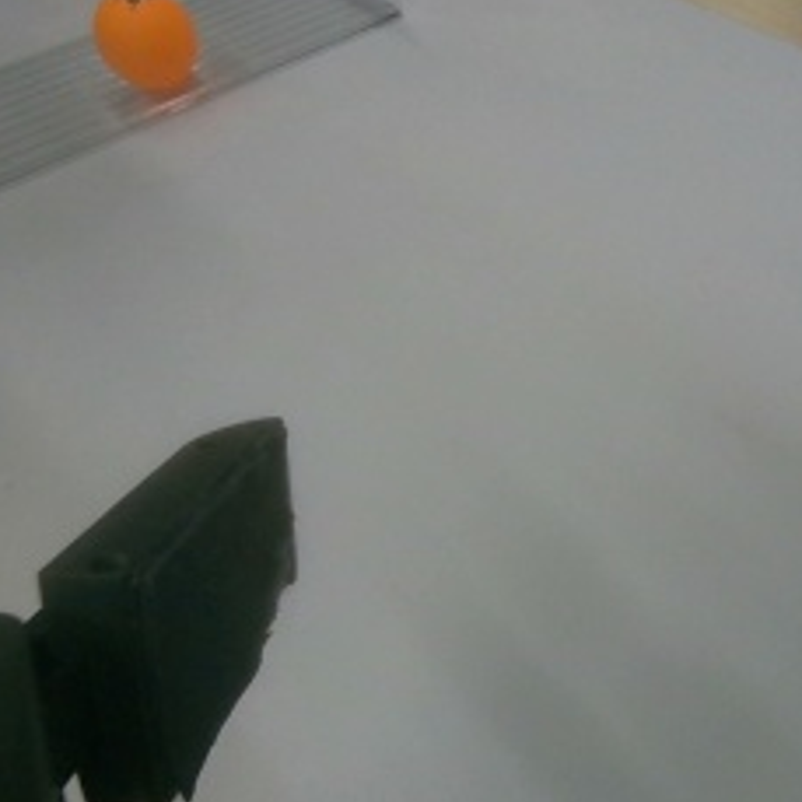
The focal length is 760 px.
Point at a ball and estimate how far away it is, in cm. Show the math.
Pixel: (145, 36)
Endpoints: (96, 45), (197, 45)
Size in pixels = 197 - 96 = 101 px
Physical size ≈ 3.9 cm
Distance = focal length * physical size / size in pixels = 760 * 3.9 / 101 = 29.3 cm
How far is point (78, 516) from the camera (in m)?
0.210
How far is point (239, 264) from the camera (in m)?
0.271
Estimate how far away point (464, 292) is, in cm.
25.9
